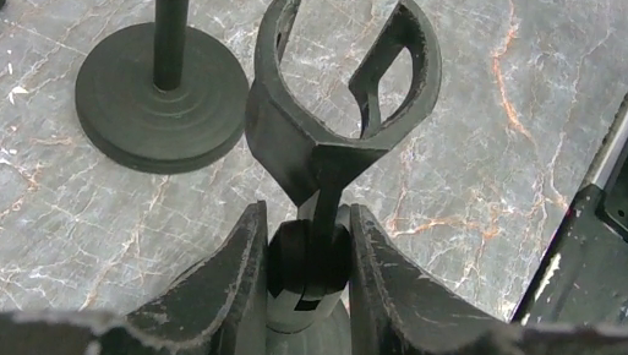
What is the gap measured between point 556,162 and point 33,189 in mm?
371

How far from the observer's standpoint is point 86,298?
0.937 ft

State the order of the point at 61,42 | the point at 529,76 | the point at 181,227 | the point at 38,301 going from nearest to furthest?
the point at 38,301 → the point at 181,227 → the point at 61,42 → the point at 529,76

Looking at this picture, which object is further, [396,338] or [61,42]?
[61,42]

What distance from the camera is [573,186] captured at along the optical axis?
1.347 feet

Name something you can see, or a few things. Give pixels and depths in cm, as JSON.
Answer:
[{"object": "clip", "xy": [321, 157], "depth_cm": 10.9}]

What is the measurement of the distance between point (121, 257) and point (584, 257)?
0.316 m

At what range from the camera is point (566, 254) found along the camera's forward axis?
38.1 cm

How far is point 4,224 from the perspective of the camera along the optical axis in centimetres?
29.0

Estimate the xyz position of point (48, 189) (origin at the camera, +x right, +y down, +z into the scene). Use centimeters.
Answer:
(-15.2, 0.6, 30.4)

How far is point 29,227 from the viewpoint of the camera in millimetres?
293

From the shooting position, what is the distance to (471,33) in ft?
1.488

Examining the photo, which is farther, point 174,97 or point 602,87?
point 602,87

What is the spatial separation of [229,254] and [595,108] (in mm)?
444

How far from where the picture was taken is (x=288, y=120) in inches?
4.27

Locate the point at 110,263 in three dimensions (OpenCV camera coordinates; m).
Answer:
(-0.112, 0.048, 0.296)

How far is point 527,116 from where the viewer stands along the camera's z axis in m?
0.429

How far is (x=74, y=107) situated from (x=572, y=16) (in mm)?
452
